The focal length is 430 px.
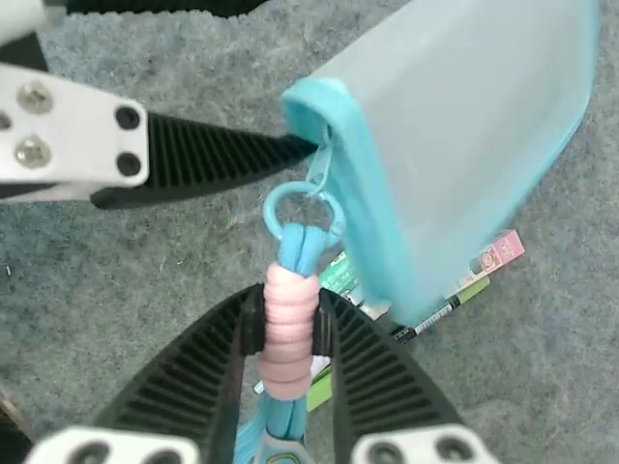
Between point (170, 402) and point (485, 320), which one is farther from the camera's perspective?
point (485, 320)

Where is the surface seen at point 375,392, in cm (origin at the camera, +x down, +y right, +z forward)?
(3.3, 1.2, 9.1)

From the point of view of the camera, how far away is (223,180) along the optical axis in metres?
0.140

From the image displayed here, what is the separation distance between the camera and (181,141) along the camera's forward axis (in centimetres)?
13.0

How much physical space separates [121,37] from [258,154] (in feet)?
0.501

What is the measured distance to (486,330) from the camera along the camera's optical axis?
0.917 feet

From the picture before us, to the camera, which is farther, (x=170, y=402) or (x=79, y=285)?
(x=79, y=285)

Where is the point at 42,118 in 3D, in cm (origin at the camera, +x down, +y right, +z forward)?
(-2.5, -6.0, 9.5)

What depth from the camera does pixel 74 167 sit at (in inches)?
3.91

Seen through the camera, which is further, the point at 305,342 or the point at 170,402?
the point at 305,342

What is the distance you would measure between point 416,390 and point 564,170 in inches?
9.99

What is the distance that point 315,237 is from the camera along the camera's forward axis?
0.135m

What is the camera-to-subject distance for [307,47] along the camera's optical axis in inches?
10.23

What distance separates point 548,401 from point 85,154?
30.4 centimetres

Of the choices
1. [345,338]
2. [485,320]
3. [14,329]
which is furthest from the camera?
[485,320]

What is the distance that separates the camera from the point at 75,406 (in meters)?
0.245

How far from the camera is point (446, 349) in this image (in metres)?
0.276

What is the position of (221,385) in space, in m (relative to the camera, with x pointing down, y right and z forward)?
(0.032, -0.021, 0.092)

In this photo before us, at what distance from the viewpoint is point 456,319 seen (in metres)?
0.277

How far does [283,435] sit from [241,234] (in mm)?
143

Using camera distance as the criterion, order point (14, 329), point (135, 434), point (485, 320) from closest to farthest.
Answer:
point (135, 434), point (14, 329), point (485, 320)

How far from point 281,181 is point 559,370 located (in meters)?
0.219

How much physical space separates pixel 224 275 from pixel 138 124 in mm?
149
